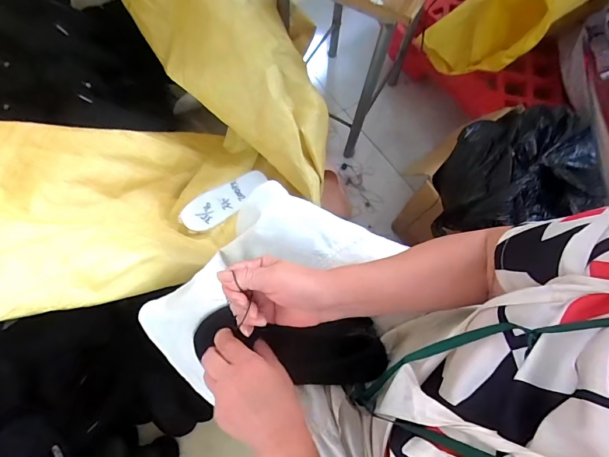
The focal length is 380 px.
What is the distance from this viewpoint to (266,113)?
73.3cm

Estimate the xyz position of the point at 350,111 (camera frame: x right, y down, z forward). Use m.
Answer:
(0.145, -0.365, 1.187)

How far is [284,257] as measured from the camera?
0.534 meters

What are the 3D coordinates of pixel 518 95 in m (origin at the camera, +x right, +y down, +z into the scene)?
(0.629, -0.389, 1.117)

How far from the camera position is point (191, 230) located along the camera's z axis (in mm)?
793

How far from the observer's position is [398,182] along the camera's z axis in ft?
3.497

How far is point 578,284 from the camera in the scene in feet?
0.853

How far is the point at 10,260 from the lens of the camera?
54.9 cm

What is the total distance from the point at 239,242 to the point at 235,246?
0.039 feet

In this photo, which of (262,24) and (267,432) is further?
(262,24)

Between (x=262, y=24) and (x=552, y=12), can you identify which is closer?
(x=262, y=24)

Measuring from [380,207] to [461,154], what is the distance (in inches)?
12.49

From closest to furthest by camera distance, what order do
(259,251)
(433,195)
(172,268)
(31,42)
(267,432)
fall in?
(267,432) → (259,251) → (172,268) → (433,195) → (31,42)

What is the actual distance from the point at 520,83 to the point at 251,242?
1015 mm

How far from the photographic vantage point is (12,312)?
0.545m

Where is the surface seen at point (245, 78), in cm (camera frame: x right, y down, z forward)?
(-11.1, -28.2, 71.6)

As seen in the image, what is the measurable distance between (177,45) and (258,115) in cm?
20.8

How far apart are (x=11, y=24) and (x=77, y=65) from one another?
265 millimetres

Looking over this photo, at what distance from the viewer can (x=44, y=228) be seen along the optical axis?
0.666 metres

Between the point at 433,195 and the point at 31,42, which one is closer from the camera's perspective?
the point at 433,195

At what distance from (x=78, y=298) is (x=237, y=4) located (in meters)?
0.590

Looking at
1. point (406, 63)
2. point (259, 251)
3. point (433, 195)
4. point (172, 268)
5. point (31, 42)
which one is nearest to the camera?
point (259, 251)

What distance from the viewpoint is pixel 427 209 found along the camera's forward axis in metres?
0.810
